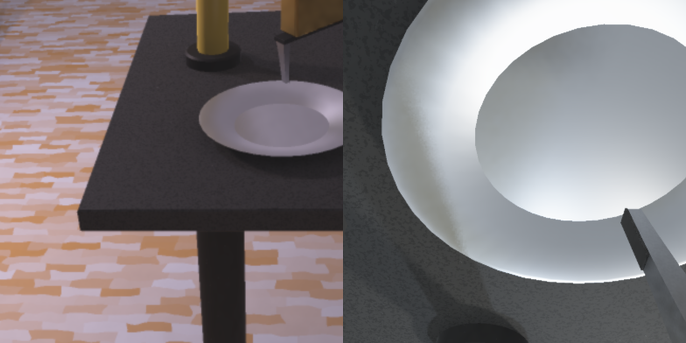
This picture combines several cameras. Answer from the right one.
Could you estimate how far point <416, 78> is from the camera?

163 millimeters.

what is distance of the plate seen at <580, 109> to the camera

188 millimeters.

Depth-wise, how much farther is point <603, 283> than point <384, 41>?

122 millimeters.

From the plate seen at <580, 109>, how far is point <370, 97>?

108 millimeters.

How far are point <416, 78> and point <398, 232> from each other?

128 millimeters.

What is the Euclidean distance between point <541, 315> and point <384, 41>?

251 millimeters.

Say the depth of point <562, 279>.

255 millimeters.

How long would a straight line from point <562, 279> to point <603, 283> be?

50 millimeters.

